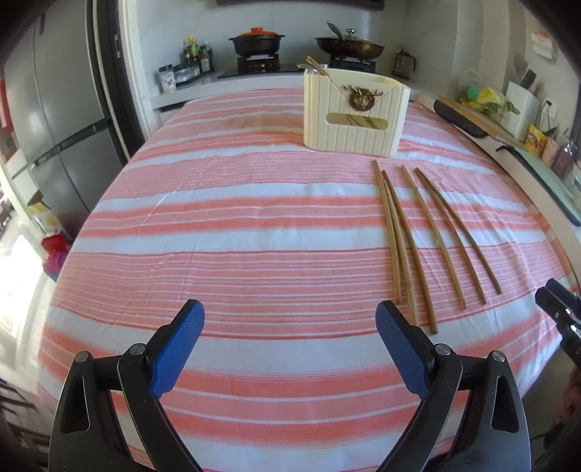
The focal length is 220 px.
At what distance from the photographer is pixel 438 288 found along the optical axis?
173mm

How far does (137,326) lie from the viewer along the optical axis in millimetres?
151

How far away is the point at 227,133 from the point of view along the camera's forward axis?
0.385 meters

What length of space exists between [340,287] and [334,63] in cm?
107.7

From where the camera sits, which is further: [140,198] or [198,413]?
[140,198]

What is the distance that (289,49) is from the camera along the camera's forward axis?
0.913 meters

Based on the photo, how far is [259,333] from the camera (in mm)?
155

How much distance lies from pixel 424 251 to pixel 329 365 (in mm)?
150

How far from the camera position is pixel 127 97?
506 millimetres

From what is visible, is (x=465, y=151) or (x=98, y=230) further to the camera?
(x=465, y=151)

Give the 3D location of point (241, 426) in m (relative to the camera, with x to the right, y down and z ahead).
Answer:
(-0.031, 0.122, 0.107)

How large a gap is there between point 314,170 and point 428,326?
0.770ft

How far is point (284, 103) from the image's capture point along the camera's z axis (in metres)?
0.518

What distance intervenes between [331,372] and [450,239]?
198mm

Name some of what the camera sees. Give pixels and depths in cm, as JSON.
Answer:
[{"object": "holder box", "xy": [355, 113], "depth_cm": 27.7}, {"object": "chopsticks", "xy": [412, 239], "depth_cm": 20.9}]

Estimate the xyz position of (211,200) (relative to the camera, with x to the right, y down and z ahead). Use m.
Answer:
(-0.092, -0.047, 0.255)

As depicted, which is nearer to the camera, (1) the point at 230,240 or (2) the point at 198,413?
(2) the point at 198,413

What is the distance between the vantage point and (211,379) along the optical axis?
12.9 centimetres
